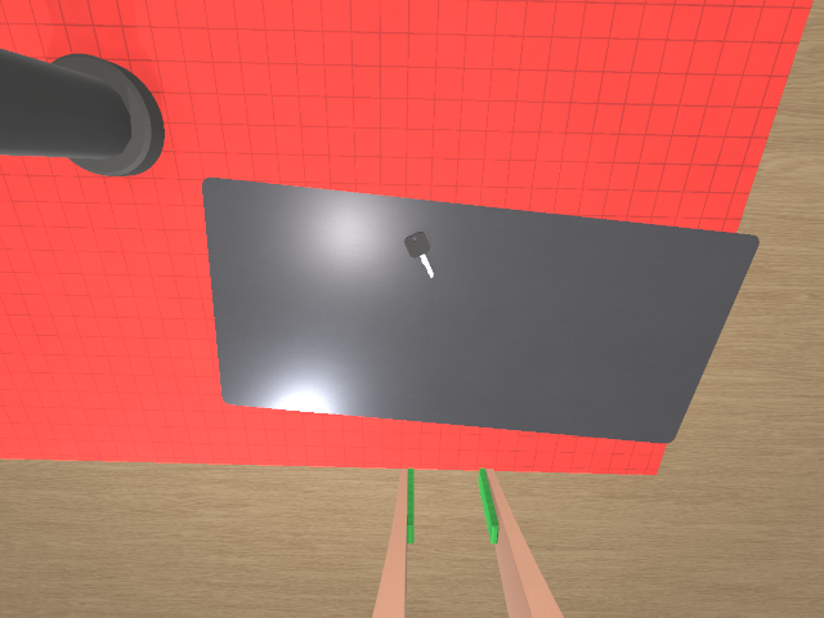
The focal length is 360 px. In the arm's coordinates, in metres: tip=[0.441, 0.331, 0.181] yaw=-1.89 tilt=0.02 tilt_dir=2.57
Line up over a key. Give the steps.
Key: at (419, 249)
Where the gripper would land: (424, 267)
Gap right in the image ≈ -0.006 m
Gap up in the image ≈ 0.019 m
Image right, in the arm's axes = (cos(yaw), sin(yaw)) = (cos(-1.89), sin(-1.89)) = (-0.314, -0.949)
Image up, in the arm's axes = (-sin(yaw), cos(yaw)) = (0.949, -0.314)
Move = gap right × image right + gap up × image up = -0.006 × (-0.314, -0.949) + 0.019 × (0.949, -0.314) = (0.020, 0.000) m
Target = tip + move = (0.441, 0.331) + (0.020, 0.000) = (0.461, 0.331) m
Distance to move = √(0.020² + 0.000²) = 0.02000 m
Lined up already (within 0.02 m)? 0.02000 ≥ 0.02, so no
